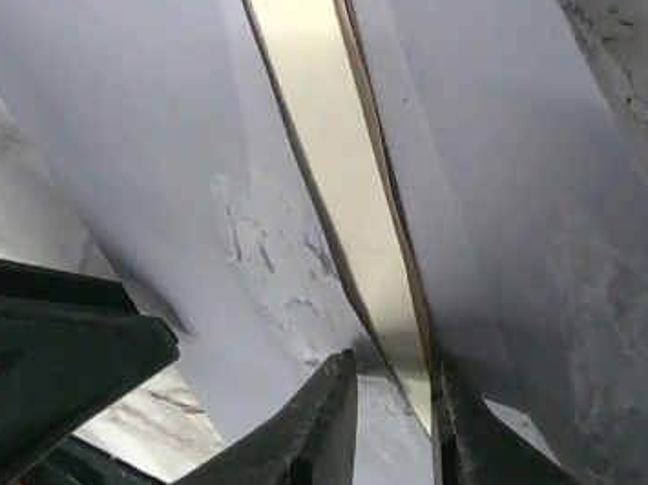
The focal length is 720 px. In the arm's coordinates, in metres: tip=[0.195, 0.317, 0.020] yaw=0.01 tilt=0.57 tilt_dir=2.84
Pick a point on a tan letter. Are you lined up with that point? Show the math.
Tan letter: pixel (298, 72)
Going straight down, the gripper lands at: (398, 364)
Gap right in the image ≈ -0.016 m
Gap up in the image ≈ 0.062 m
Image right, in the arm's axes = (cos(yaw), sin(yaw)) = (cos(0.01), sin(0.01)) = (1.000, 0.010)
Image up, in the arm's axes = (-sin(yaw), cos(yaw)) = (-0.010, 1.000)
Move = gap right * image right + gap up * image up = -0.016 * (1.000, 0.010) + 0.062 * (-0.010, 1.000) = (-0.017, 0.062) m
Goal = tip + move = (0.195, 0.317) + (-0.017, 0.062) = (0.178, 0.379) m
Length of the move = sqrt((-0.017)^2 + 0.062^2) = 0.064 m
Lined up (within 0.02 m)? 0.064 >= 0.02, so no
